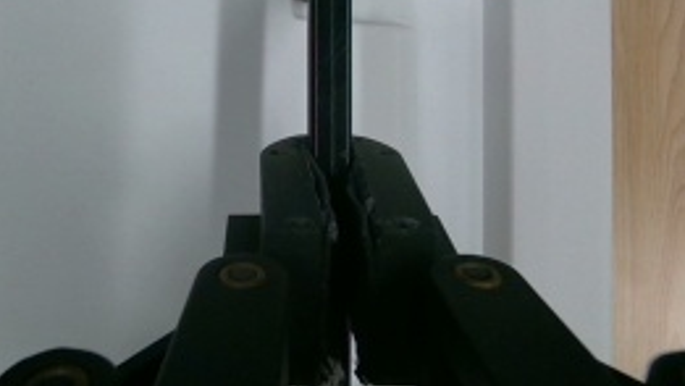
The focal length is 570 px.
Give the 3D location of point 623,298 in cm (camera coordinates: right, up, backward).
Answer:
(16.8, -6.3, -37.0)

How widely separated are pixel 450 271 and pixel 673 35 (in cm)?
37.6

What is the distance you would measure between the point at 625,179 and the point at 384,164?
0.320 m

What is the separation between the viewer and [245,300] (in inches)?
2.63

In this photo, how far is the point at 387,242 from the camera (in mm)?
77

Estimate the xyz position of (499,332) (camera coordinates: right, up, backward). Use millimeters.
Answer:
(17, -15, -65)

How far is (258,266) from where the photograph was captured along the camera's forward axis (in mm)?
73

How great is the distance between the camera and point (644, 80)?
0.372 meters

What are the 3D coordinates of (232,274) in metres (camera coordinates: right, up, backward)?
(-0.014, -0.010, -0.072)

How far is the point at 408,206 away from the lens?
0.272 ft

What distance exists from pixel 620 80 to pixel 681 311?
0.149 meters

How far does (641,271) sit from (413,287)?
342 mm

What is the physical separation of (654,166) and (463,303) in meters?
0.355

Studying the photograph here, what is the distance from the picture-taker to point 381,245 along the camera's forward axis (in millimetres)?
77

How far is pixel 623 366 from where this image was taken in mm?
370

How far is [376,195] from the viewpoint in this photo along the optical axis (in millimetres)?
85

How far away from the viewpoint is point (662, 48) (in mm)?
376
